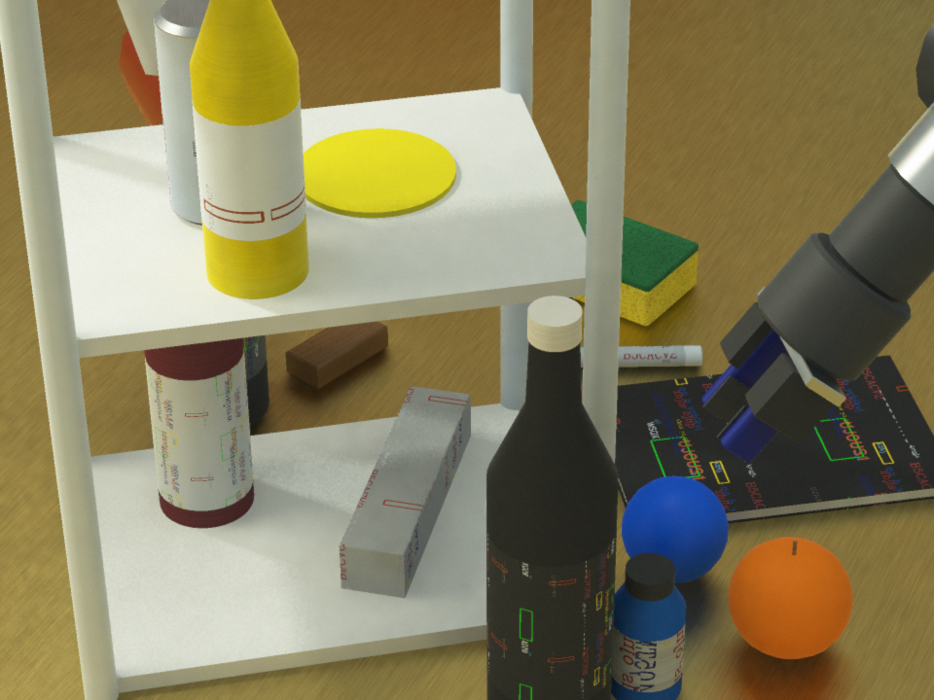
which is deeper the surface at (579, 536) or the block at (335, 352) The block at (335, 352)
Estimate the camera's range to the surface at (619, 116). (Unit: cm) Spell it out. One hundred forty centimetres
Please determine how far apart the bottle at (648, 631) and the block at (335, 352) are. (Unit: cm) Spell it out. Forty-one centimetres
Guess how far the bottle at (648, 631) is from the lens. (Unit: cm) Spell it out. One hundred fifty-three centimetres
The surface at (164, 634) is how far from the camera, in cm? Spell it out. One hundred sixty centimetres
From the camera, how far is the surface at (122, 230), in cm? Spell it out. One hundred fifty-two centimetres
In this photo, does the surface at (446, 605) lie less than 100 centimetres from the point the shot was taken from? No
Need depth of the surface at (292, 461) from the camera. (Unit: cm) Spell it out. One hundred seventy-five centimetres
